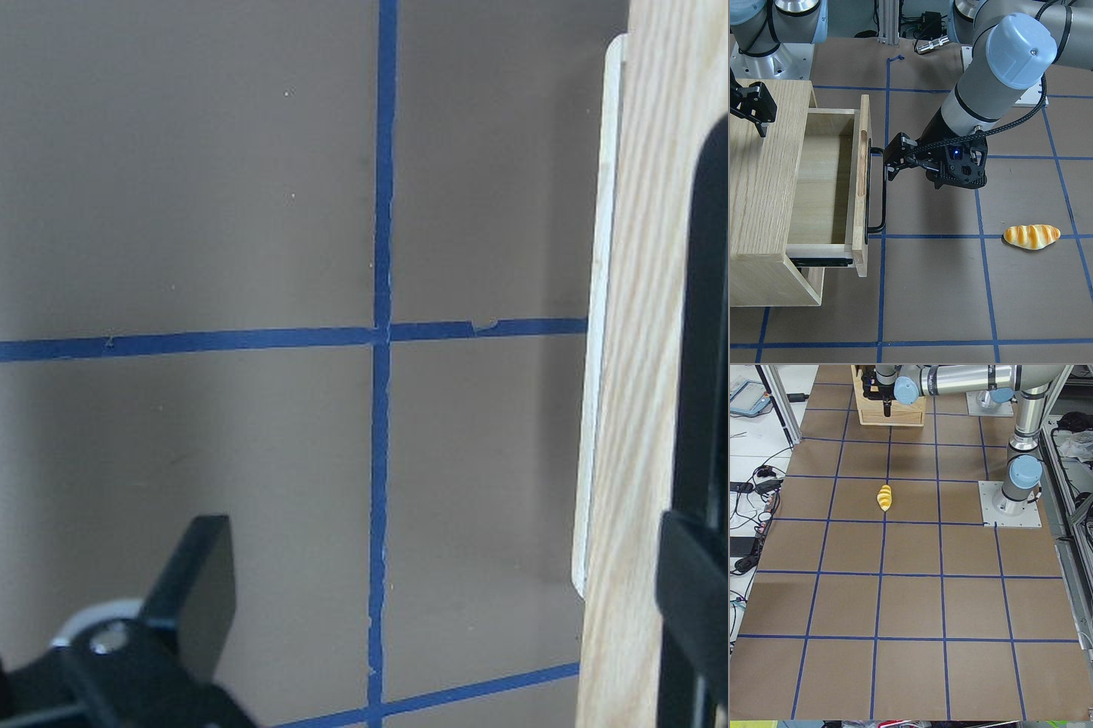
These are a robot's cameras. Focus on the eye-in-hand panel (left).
As the crow flies, the spot at x=131, y=628 to the handle @ x=722, y=303 is 119 millimetres.
The handle @ x=722, y=303 sits 135 millimetres from the camera.
From where the picture was taken, the spot at x=131, y=628 is about 104 millimetres away.
The depth of the spot at x=380, y=672 minus the depth of the spot at x=77, y=485 comes out to 71 millimetres.
Measured from the camera, the spot at x=284, y=252 is 360 millimetres away.
The spot at x=132, y=110 has a depth from the camera of 328 millimetres.
The front-to-back separation from the spot at x=196, y=544 back to the spot at x=99, y=103 is 194 millimetres.
